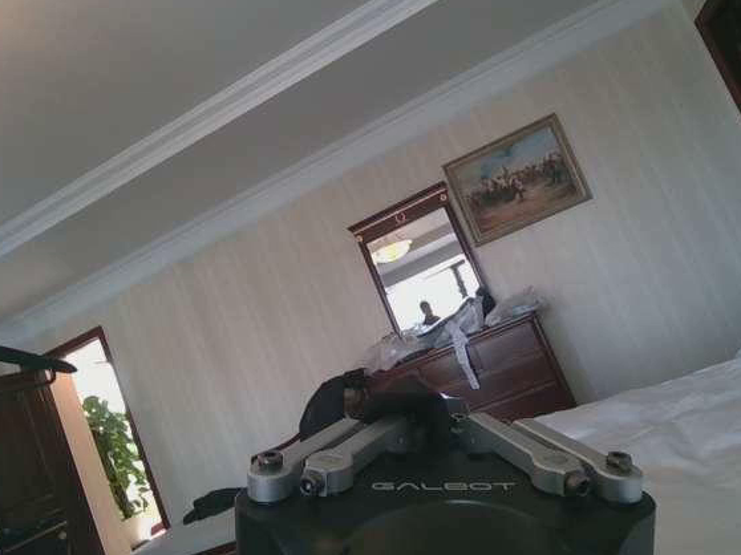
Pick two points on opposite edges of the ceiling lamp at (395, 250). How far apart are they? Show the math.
Physical size: about 26.0 cm
Edge pixels: (374, 258), (409, 246)
Apparent size = sqrt((409 - 374)^2 + (258 - 246)^2) = 37 px
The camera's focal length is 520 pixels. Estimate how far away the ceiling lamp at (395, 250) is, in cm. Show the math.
Depth = focal length * physical size / apparent size = 520 * 26.0 / 37 = 365.4 cm
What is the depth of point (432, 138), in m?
3.567
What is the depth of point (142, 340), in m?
4.196
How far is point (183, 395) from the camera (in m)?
4.087
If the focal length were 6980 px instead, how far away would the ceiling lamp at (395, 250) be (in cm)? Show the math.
Depth = focal length * physical size / apparent size = 6980 * 26.0 / 37 = 4904.9 cm
